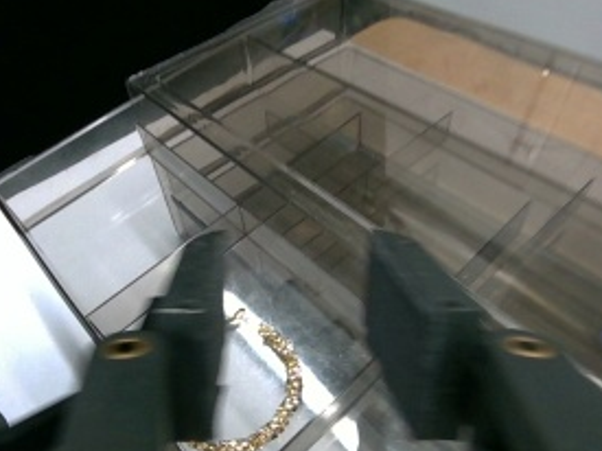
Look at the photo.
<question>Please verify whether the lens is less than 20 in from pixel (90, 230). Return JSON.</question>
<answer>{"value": true}</answer>
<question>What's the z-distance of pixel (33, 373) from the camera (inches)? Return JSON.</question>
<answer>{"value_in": 8.8}</answer>
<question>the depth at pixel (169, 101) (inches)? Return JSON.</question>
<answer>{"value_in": 7.5}</answer>
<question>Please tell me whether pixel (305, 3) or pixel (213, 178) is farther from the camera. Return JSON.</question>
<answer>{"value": "pixel (305, 3)"}</answer>
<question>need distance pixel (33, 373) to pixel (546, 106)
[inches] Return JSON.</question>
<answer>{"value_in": 10.8}</answer>
